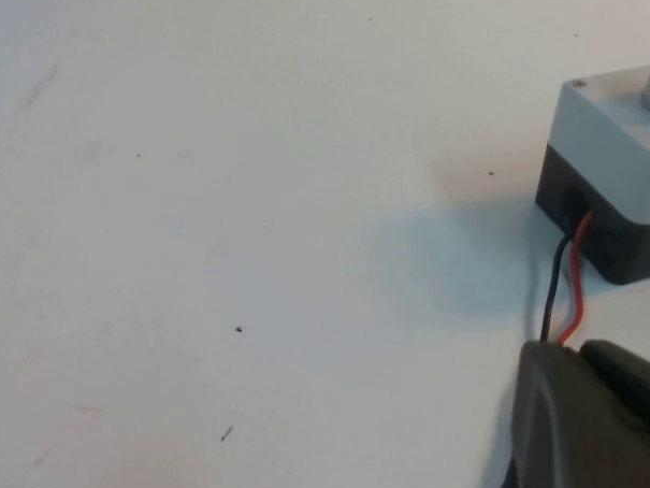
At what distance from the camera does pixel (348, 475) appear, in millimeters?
239 millimeters
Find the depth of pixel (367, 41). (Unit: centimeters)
50.6 centimeters
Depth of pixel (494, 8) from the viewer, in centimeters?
53.6 centimeters
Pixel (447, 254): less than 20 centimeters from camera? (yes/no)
no
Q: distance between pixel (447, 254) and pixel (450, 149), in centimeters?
9.2 centimeters
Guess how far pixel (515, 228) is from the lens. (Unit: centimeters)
33.7 centimeters
